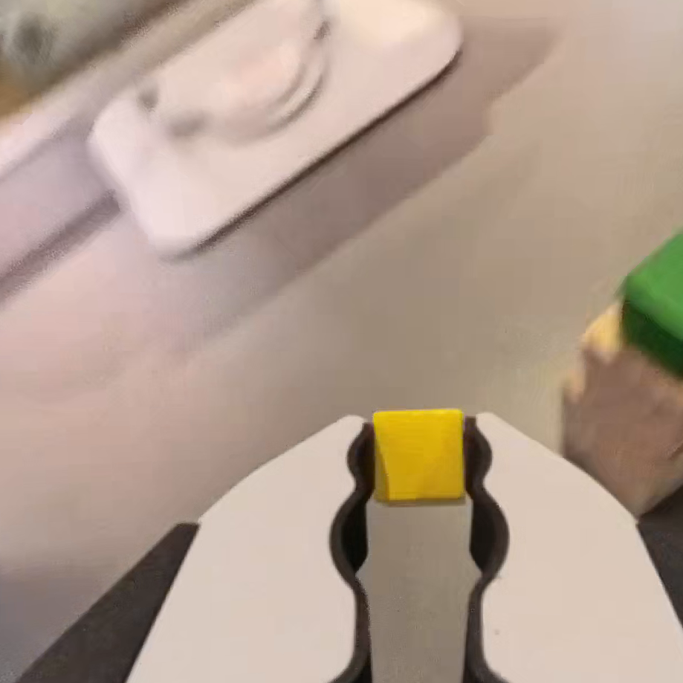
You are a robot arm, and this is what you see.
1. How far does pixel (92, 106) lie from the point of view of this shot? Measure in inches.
About 20.3 inches
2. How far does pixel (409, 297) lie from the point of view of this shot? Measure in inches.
About 12.7 inches
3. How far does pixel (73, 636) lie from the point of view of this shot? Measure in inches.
About 2.9 inches
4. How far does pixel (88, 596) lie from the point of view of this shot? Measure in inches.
About 11.6 inches
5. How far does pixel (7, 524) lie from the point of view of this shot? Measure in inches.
About 13.2 inches
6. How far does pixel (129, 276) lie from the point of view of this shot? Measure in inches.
About 16.0 inches
